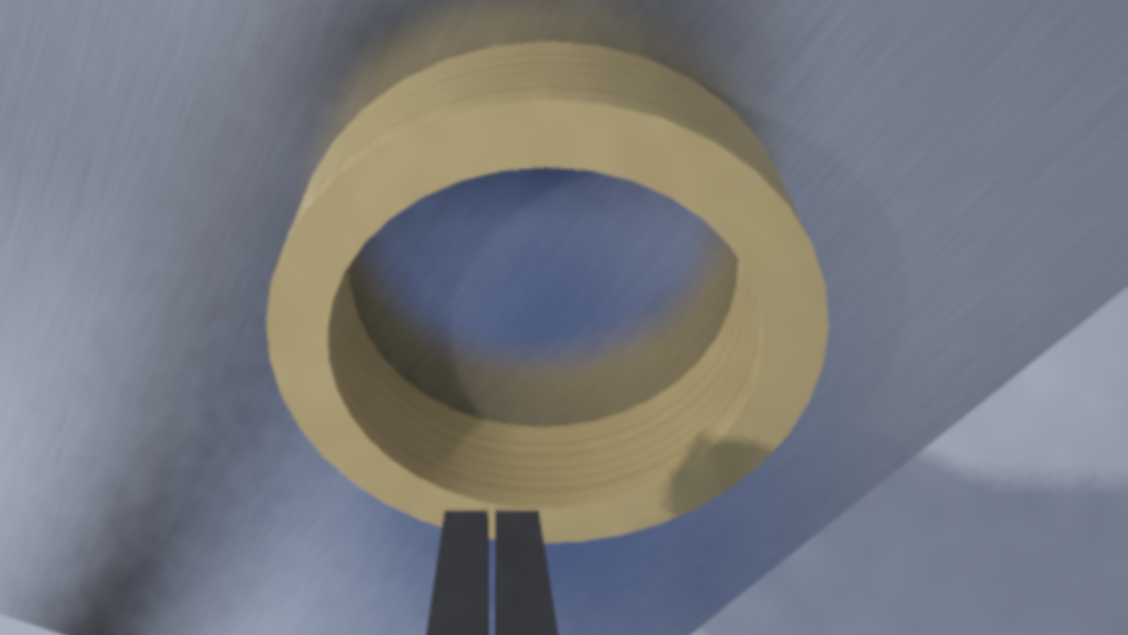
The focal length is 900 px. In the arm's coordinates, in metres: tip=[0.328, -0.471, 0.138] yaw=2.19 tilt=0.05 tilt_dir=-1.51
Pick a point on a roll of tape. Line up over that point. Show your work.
Roll of tape: at (558, 128)
Going straight down, the gripper lands at: (503, 293)
Gap right in the image ≈ 0.008 m
Gap up in the image ≈ 0.046 m
Image right, in the arm's axes = (cos(yaw), sin(yaw)) = (cos(2.19), sin(2.19)) = (-0.580, 0.814)
Image up, in the arm's axes = (-sin(yaw), cos(yaw)) = (-0.814, -0.580)
Move = gap right × image right + gap up × image up = 0.008 × (-0.580, 0.814) + 0.046 × (-0.814, -0.580) = (-0.042, -0.020) m
Target = tip + move = (0.328, -0.471) + (-0.042, -0.020) = (0.286, -0.491) m
Length of the move = √((-0.042)² + (-0.020)²) = 0.047 m
Lined up before the move (within 0.02 m)? 0.047 ≥ 0.02, so no
